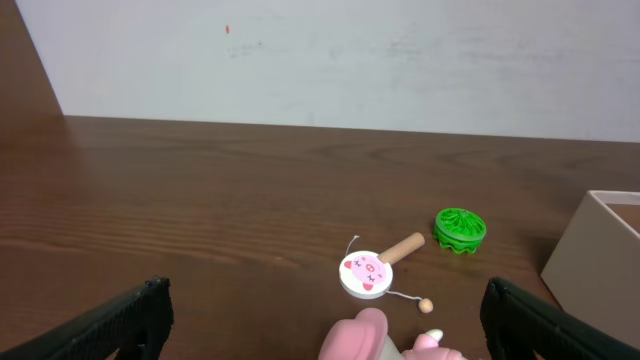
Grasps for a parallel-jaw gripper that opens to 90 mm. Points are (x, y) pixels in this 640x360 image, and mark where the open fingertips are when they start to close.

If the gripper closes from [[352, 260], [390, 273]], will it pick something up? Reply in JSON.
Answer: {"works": false, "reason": "too_narrow"}

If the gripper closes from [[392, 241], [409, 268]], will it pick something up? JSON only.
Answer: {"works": true}

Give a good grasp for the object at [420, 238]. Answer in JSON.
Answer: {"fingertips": [[336, 251], [409, 284]]}

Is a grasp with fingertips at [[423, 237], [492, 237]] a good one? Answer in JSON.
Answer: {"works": true}

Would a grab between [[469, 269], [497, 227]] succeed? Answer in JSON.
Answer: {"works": false, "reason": "slips"}

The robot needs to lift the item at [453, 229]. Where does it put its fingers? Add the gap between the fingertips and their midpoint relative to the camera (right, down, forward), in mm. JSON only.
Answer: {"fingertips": [[424, 224], [492, 247]], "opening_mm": 72, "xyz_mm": [147, 60, 356]}

